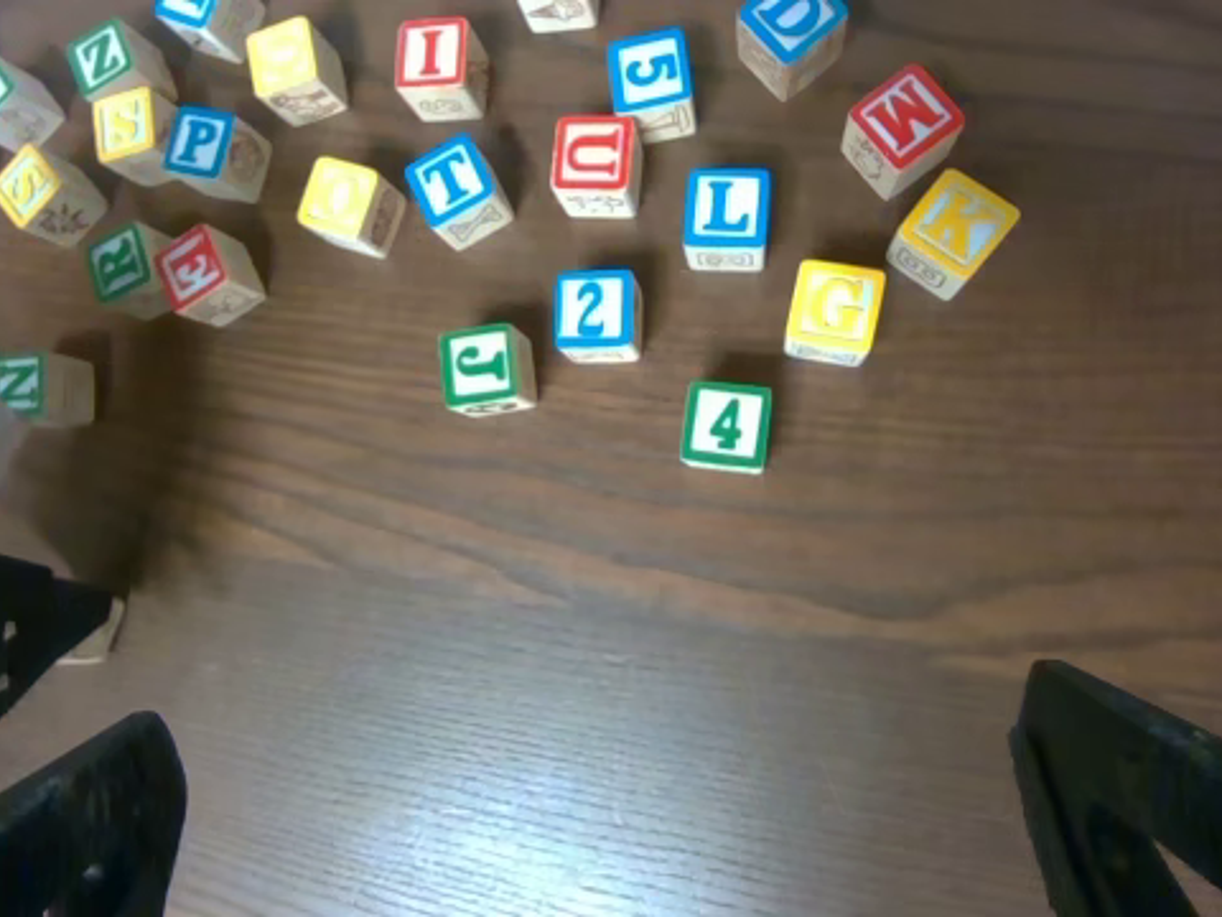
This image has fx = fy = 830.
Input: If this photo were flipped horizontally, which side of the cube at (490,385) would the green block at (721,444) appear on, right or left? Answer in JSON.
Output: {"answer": "left"}
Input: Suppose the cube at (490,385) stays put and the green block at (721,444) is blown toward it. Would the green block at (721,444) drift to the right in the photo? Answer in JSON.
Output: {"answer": "no"}
